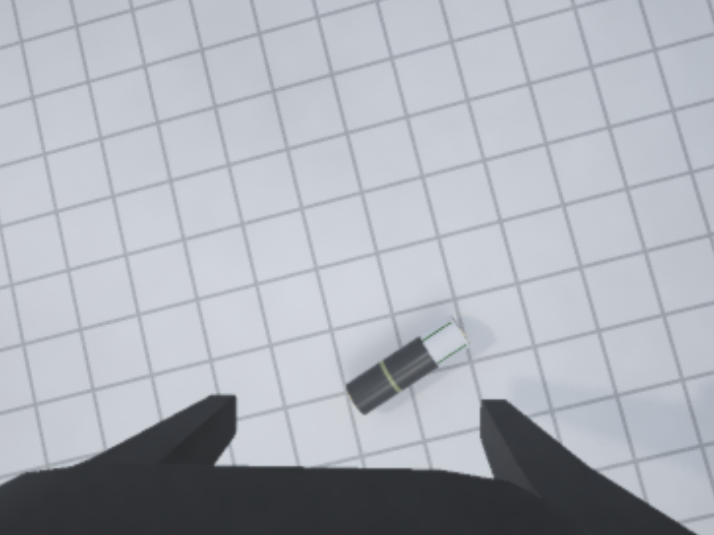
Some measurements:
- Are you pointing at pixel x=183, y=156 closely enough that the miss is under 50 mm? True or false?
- False
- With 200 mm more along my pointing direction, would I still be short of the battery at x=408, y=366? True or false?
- False
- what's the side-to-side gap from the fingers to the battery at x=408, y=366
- 1.4 cm to the right
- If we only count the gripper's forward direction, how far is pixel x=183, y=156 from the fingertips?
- 10.0 cm
